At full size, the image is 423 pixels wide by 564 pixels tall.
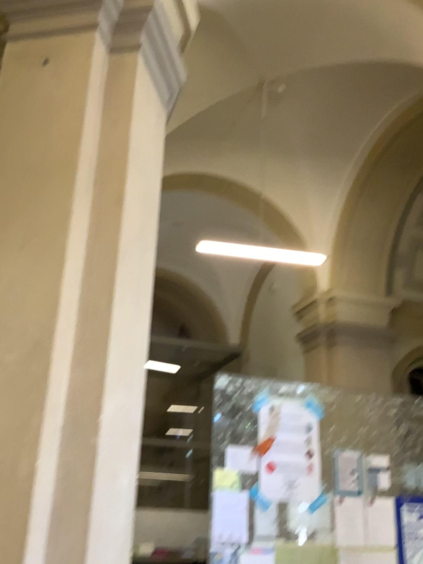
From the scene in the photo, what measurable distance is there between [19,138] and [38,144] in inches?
4.7

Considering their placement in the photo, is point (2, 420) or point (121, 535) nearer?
point (2, 420)

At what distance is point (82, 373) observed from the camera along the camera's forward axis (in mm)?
2710

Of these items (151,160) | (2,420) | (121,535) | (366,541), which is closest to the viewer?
(2,420)

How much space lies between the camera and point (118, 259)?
2947mm

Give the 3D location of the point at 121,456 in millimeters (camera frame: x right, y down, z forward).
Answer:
(-432, 834, 2806)

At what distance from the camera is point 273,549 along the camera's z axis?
3.57 metres

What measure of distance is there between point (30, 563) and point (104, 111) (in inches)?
87.2

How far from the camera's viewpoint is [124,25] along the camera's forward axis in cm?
338

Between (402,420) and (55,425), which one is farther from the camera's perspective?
(402,420)

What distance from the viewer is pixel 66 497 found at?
8.13 feet

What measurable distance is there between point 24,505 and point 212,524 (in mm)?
1590

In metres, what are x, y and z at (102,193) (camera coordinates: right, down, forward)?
(-0.56, -0.45, 3.01)

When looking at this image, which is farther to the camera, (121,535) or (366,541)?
(366,541)

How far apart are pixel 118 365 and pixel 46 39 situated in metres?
1.85

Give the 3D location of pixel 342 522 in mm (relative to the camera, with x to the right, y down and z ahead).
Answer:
(839, 1543, 3788)

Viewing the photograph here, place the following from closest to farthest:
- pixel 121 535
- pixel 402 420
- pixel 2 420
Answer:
1. pixel 2 420
2. pixel 121 535
3. pixel 402 420

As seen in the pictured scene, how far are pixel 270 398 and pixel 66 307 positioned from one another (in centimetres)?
170

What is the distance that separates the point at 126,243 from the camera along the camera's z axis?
3003 millimetres

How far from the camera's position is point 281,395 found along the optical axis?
3.94 metres

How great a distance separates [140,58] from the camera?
3461 millimetres

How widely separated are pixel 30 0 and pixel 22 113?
708mm

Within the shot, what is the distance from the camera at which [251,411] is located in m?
3.81
